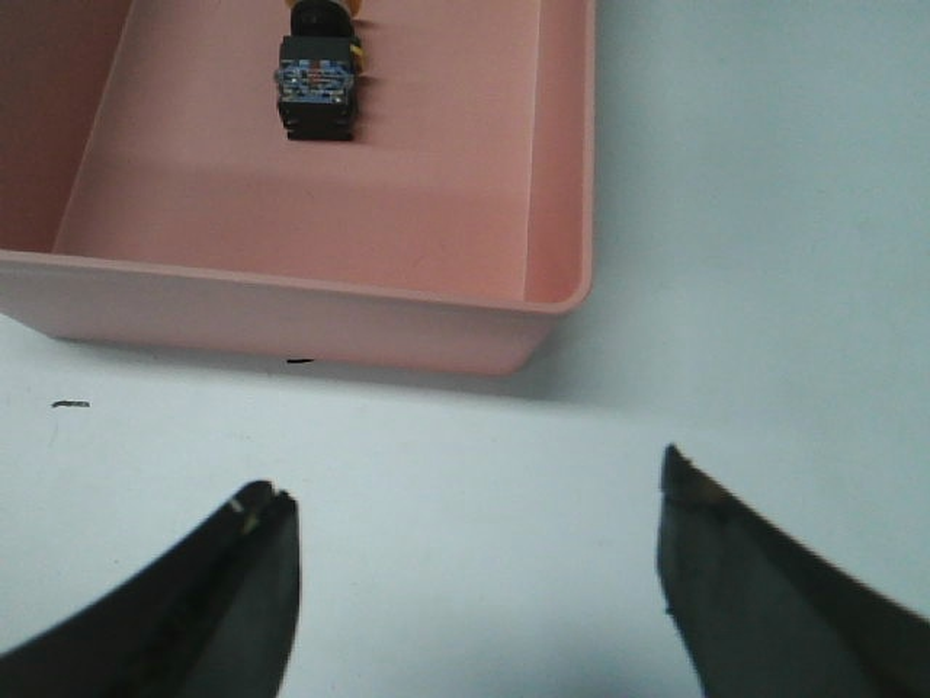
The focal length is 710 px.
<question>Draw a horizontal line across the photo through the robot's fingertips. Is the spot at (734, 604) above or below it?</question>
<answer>below</answer>
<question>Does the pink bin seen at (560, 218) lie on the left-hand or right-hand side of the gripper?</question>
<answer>right</answer>
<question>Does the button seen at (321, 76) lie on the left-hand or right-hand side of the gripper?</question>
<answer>left</answer>
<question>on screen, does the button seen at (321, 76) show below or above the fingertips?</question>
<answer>above</answer>
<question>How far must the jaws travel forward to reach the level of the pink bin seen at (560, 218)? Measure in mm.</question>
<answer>178</answer>
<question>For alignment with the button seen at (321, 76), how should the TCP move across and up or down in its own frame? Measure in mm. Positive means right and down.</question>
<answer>-71, -65</answer>
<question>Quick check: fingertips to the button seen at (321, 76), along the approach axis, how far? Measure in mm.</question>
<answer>264</answer>
